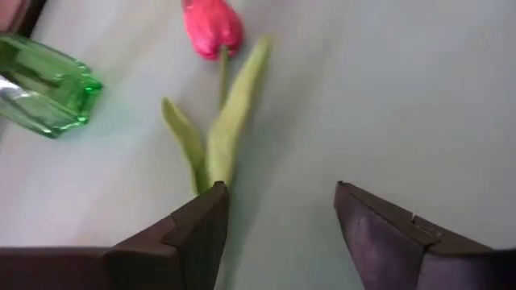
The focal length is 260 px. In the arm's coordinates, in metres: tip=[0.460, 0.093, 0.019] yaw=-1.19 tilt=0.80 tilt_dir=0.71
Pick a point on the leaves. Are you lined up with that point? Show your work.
Leaves: at (222, 130)
Where the gripper would land if it went straight down: (294, 201)
Offset right in the image ≈ -0.034 m
Offset up in the image ≈ 0.038 m
Image right, in the arm's axes = (cos(yaw), sin(yaw)) = (cos(-1.19), sin(-1.19)) = (0.372, -0.928)
Image up, in the arm's axes = (-sin(yaw), cos(yaw)) = (0.928, 0.372)
Move = offset right × image right + offset up × image up = -0.034 × (0.372, -0.928) + 0.038 × (0.928, 0.372) = (0.023, 0.046) m
Target = tip + move = (0.460, 0.093) + (0.023, 0.046) = (0.483, 0.139) m
Distance to move = √(0.023² + 0.046²) = 0.051 m
Lined up (within 0.02 m)? 0.051 ≥ 0.02, so no
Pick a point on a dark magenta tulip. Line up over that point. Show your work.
Dark magenta tulip: at (214, 28)
Where the gripper would land if it went straight down: (294, 201)
Offset right in the image ≈ -0.036 m
Offset up in the image ≈ 0.098 m
Image right, in the arm's axes = (cos(yaw), sin(yaw)) = (cos(-1.19), sin(-1.19)) = (0.372, -0.928)
Image up, in the arm's axes = (-sin(yaw), cos(yaw)) = (0.928, 0.372)
Move = offset right × image right + offset up × image up = -0.036 × (0.372, -0.928) + 0.098 × (0.928, 0.372) = (0.078, 0.070) m
Target = tip + move = (0.460, 0.093) + (0.078, 0.070) = (0.538, 0.163) m
Distance to move = √(0.078² + 0.070²) = 0.105 m
Lined up before the move (within 0.02 m)? 0.105 ≥ 0.02, so no
